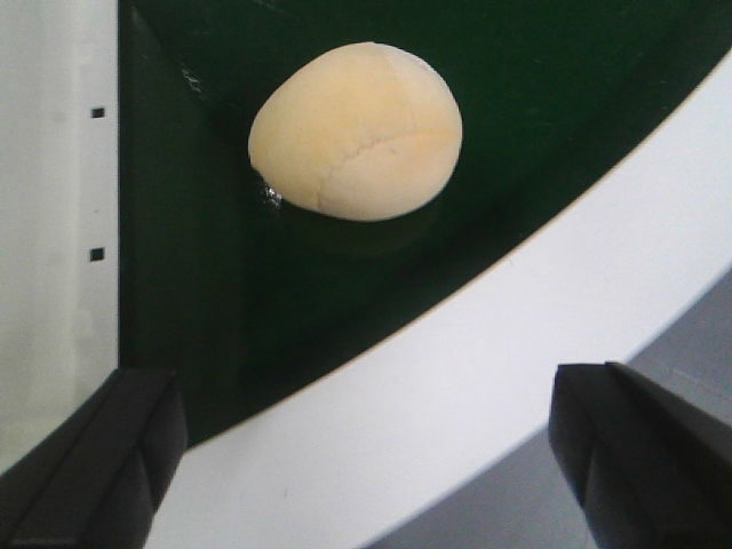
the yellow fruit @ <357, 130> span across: 9.1 cm
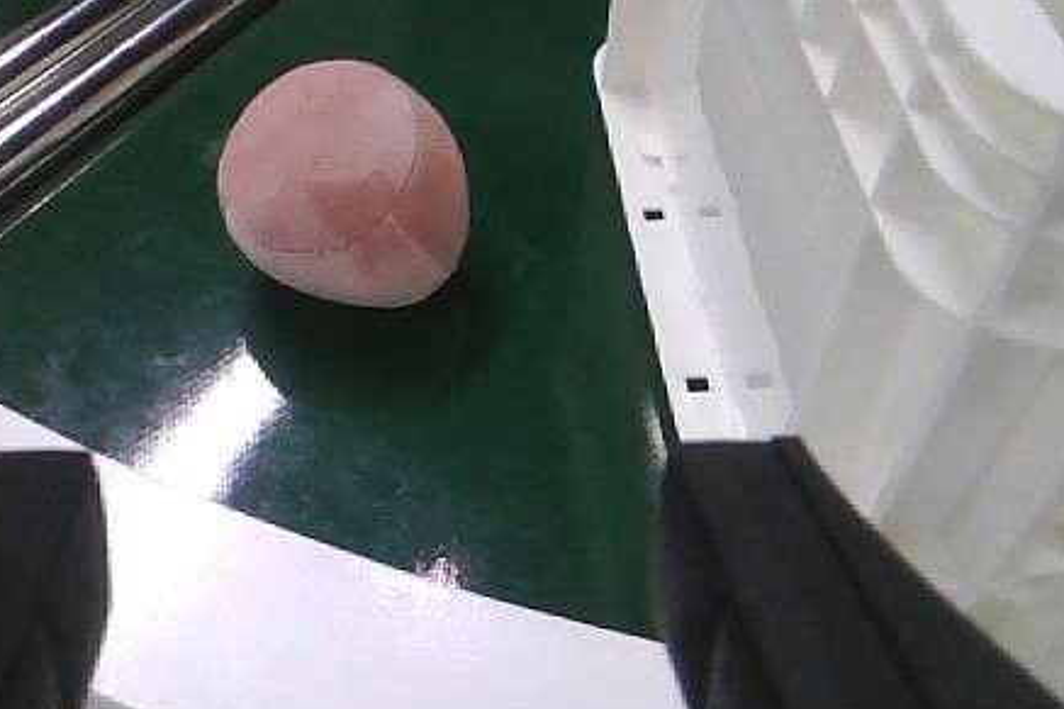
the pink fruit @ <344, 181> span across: 8.4 cm
